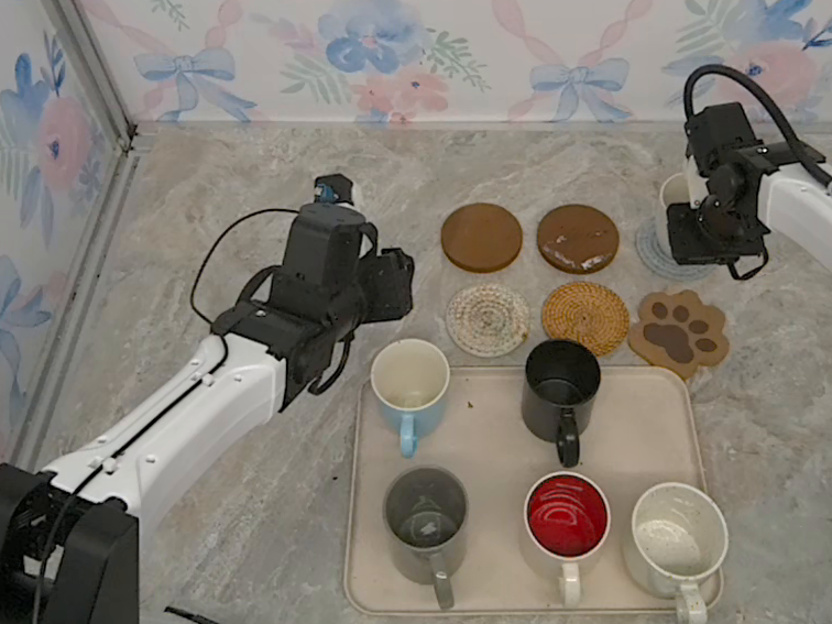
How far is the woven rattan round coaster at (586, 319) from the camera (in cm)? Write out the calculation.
Edge pixels: (543, 319), (630, 319)
Real size: about 10.9 cm
Apparent size = 630 - 543 = 87 px
Focal length: about 820 px
Depth = focal length * real size / apparent size = 820 * 10.9 / 87 = 102.7 cm
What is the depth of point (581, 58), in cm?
118.4
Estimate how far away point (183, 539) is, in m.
0.854
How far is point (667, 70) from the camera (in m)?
1.194
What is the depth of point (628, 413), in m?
0.942
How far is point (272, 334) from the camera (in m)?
0.621
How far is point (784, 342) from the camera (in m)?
1.007
